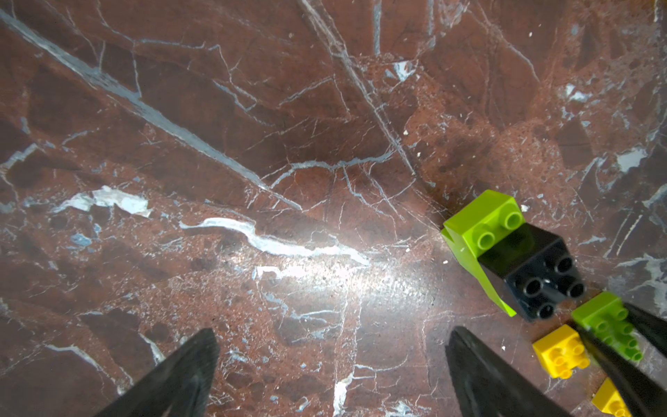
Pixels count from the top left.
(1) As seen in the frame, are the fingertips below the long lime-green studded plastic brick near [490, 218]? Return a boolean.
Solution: true
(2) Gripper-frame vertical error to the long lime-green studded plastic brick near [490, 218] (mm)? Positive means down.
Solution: -29
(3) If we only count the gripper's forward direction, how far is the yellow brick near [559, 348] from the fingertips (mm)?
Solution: 59
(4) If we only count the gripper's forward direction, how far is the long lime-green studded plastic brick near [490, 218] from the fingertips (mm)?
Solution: 45
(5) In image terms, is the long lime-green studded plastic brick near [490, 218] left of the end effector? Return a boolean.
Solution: false
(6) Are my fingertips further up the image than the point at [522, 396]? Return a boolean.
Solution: true
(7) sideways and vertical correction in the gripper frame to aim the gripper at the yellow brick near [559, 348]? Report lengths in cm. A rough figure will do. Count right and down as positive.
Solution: [18, 9]
